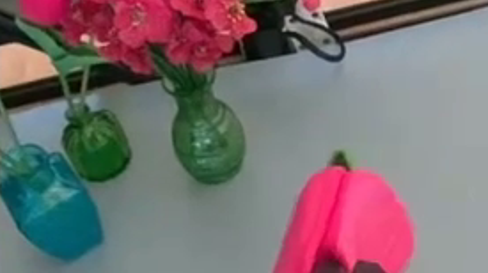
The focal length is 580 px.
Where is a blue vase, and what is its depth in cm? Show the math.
Pixel: (45, 197)
Opposite edges: (14, 221), (80, 183)
Size in the image = sqrt((80 - 14)^2 + (221 - 183)^2) = 76 px
Physical size ≈ 6.5 cm
Distance from the camera = focal length * physical size / size in the image = 580 * 6.5 / 76 = 49.6 cm
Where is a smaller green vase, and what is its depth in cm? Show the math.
Pixel: (96, 146)
Opposite edges: (76, 105), (113, 178)
Size in the image = sqrt((113 - 76)^2 + (178 - 105)^2) = 82 px
Physical size ≈ 8.9 cm
Distance from the camera = focal length * physical size / size in the image = 580 * 8.9 / 82 = 63.0 cm
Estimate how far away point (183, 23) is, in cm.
37.4
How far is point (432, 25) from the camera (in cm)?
73.6
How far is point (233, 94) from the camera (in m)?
0.697
